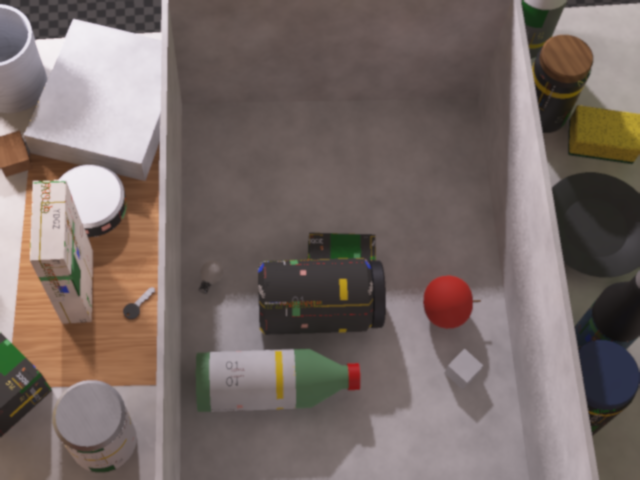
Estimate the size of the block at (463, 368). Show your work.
Physical size ≈ 3.6 cm
Edges: (452, 380), (474, 358)
Size in pixels = √((474 - 452)² + (380 - 358)²) = 31 px
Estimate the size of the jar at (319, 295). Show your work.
Physical size ≈ 14.0 cm
Edges: (259, 297), (385, 294)
Size in pixels = √((385 - 259)² + (297 - 294)²) = 126 px
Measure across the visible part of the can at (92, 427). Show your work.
Physical size ≈ 7.0 cm
Edges: (62, 442), (127, 410)
Size in pixels = √((127 - 62)² + (442 - 410)²) = 72 px
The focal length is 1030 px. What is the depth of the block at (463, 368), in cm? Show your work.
Depth = focal length · physical size / size in pixels = 1030 · 3.6 / 31 = 119.6 cm
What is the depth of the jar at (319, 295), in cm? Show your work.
Depth = focal length · physical size / size in pixels = 1030 · 14.0 / 126 = 114.4 cm
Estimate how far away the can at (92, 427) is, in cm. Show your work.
Depth = focal length · physical size / size in pixels = 1030 · 7.0 / 72 = 100.1 cm
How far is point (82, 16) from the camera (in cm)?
252.0
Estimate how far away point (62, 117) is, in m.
1.265
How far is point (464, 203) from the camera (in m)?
1.291
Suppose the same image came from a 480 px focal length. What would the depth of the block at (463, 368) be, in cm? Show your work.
Depth = focal length · physical size / size in pixels = 480 · 3.6 / 31 = 55.7 cm
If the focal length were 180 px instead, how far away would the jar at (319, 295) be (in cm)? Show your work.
Depth = focal length · physical size / size in pixels = 180 · 14.0 / 126 = 20.0 cm
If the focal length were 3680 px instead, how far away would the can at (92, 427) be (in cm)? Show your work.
Depth = focal length · physical size / size in pixels = 3680 · 7.0 / 72 = 357.8 cm
